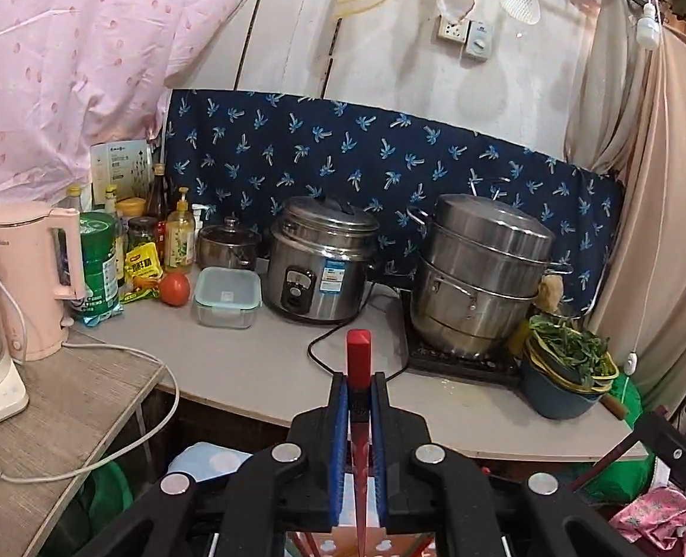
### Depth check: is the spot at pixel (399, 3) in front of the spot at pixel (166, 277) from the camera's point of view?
no

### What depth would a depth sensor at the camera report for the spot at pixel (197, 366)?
61.8 cm

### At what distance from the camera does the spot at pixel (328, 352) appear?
76.1 cm

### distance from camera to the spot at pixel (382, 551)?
30.6 cm

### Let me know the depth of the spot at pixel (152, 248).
82.2 cm

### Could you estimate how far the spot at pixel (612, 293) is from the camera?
89.6 cm

